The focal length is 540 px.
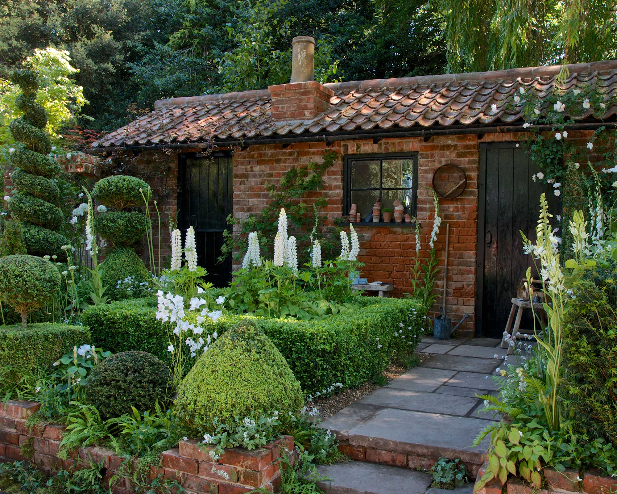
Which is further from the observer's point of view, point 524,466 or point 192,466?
point 192,466

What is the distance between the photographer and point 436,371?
16.1 feet

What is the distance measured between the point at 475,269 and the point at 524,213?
2.97 ft

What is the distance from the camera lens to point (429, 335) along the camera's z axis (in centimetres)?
680

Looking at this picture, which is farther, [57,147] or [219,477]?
[57,147]

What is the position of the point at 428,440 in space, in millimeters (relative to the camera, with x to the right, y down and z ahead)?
(692, 1111, 3082)

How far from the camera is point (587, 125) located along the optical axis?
228 inches

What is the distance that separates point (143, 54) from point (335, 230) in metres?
14.6

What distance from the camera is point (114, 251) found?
606 centimetres

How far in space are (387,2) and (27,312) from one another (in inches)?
564

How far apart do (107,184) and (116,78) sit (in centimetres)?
1493

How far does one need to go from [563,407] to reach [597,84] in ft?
17.8

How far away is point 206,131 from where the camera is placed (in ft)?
25.6

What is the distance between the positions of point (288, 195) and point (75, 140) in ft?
22.6

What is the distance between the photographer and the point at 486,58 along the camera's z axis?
10.4 m

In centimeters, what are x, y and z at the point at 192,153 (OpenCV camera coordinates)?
(-187, -150, 858)

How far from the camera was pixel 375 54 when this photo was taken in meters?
15.4

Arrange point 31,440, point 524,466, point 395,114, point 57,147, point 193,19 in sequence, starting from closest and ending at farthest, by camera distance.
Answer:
point 524,466, point 31,440, point 395,114, point 57,147, point 193,19

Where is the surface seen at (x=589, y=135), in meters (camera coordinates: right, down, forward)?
(3.22, -1.28, 6.14)

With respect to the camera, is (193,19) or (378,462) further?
(193,19)

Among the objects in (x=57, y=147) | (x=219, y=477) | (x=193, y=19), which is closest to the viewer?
(x=219, y=477)

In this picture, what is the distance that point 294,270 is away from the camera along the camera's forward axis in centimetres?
466

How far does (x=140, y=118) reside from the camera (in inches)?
384
